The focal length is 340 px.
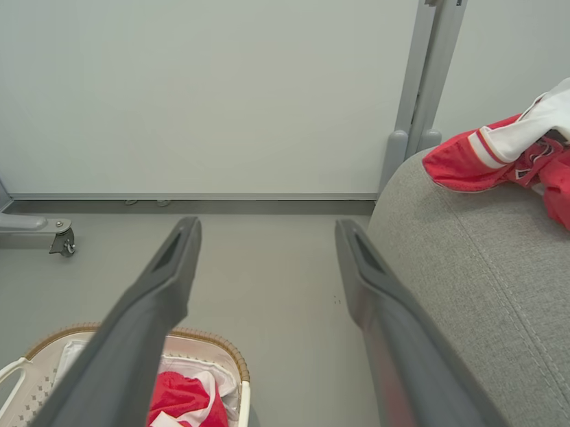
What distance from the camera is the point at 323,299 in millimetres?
678

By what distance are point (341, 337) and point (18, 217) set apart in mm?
780

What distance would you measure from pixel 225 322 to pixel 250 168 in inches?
14.03

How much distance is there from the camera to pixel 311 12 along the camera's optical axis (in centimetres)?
60.9

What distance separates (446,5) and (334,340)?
0.619 meters

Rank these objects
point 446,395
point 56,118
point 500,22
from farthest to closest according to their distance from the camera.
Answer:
point 56,118 → point 500,22 → point 446,395

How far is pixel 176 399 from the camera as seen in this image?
41.4cm

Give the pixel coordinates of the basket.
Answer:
(3,380)

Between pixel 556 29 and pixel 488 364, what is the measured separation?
661 mm

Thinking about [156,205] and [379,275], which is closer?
[379,275]

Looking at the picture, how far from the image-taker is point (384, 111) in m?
0.713

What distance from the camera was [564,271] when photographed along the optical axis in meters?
0.261

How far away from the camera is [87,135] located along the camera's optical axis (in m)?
0.740

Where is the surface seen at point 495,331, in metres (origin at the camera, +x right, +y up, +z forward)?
(0.159, -0.089, 0.257)

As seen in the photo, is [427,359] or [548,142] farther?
[548,142]

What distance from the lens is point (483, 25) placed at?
2.026 ft

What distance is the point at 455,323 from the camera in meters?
0.290

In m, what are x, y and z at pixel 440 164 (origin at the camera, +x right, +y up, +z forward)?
(0.149, 0.047, 0.334)
